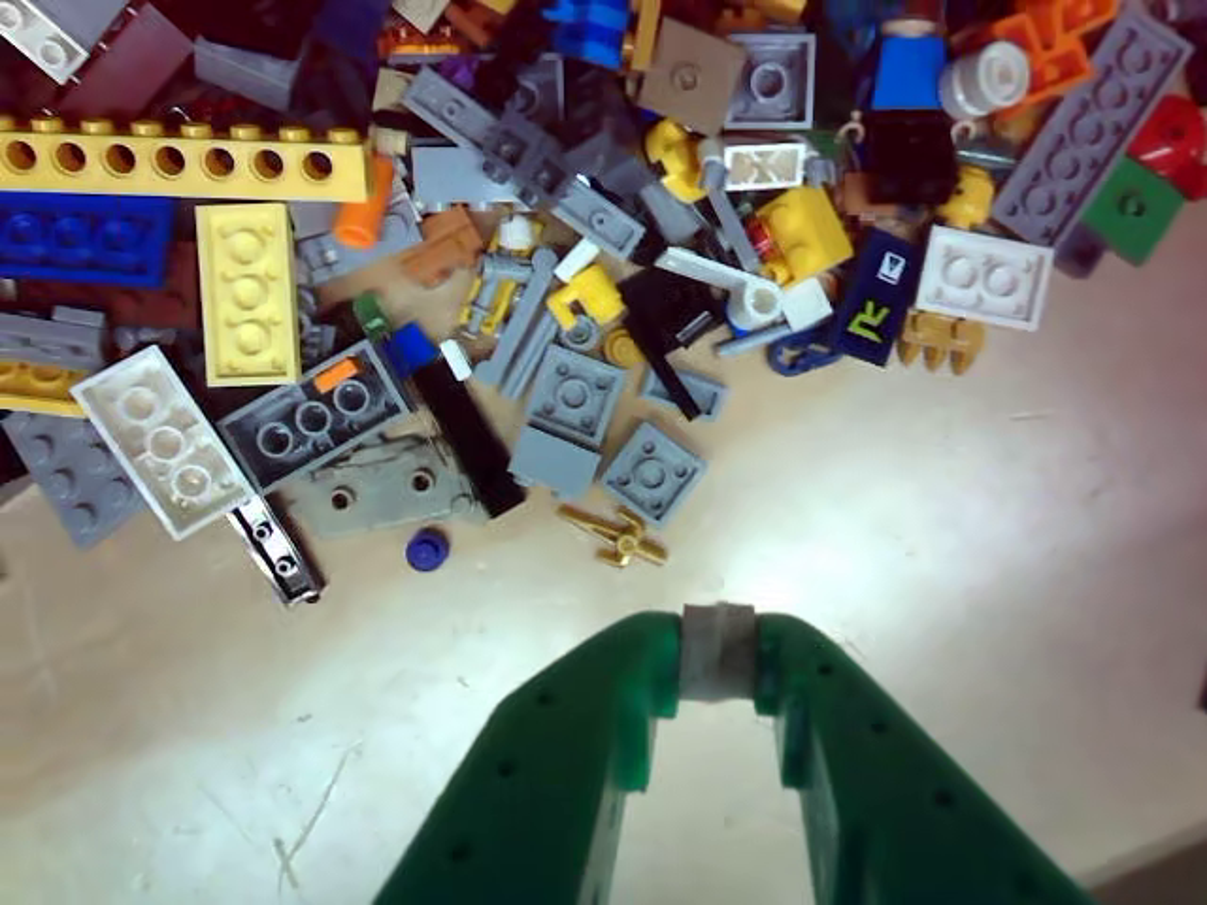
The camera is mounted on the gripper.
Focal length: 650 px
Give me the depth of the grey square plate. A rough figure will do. 140 mm
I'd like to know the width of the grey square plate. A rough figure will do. 17 mm
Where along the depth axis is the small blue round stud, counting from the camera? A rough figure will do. 136 mm
